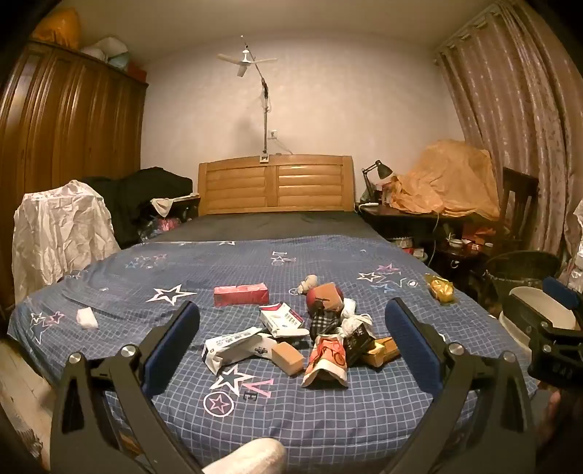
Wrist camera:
| camera proximity pixel x=376, y=310 vs pixel x=214, y=212 | pixel x=376, y=310 |
| pixel x=187, y=171 depth value (cm) | 203 |
| lens-to-pixel x=107, y=211 distance (cm) | 128 |
| point-to-point distance pixel x=223, y=137–pixel x=107, y=211 (cm) | 127 |
| Euclidean distance pixel x=381, y=97 to pixel x=376, y=310 (cm) | 208 |
| pixel x=223, y=137 range from camera (cm) | 193 |
